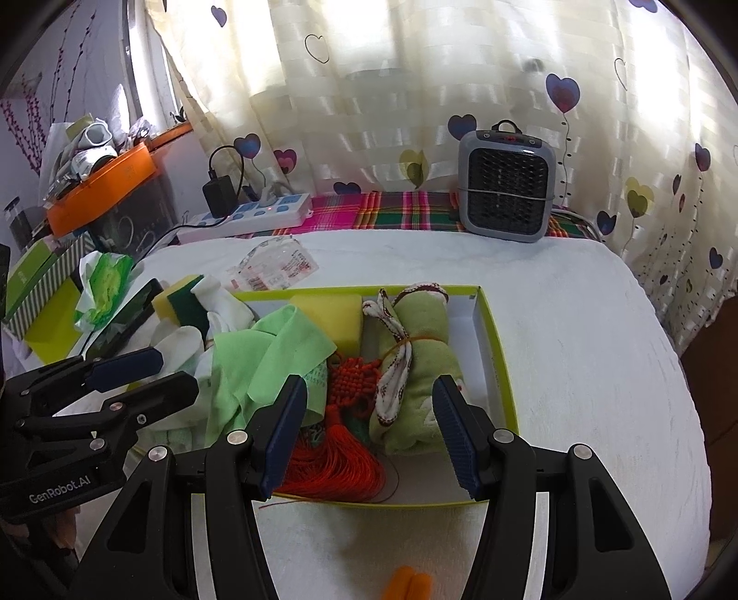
(1) What distance separates the light green cloth near x=267, y=365 from the camera in centimeters? Return JSON.
Solution: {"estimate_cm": 15.5}
(2) What is the true 3D distance from the spot at pixel x=441, y=384 to the red tassel knot near x=350, y=382 in centimeters? Return JSON.
Solution: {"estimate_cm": 7.0}
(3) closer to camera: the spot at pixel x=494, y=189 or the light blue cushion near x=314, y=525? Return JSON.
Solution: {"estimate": null}
(4) Where in the image can you see a green-rimmed tray? Return JSON.
Solution: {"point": [496, 351]}
(5) Point to a rolled green towel. Return JSON.
Solution: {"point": [419, 365]}
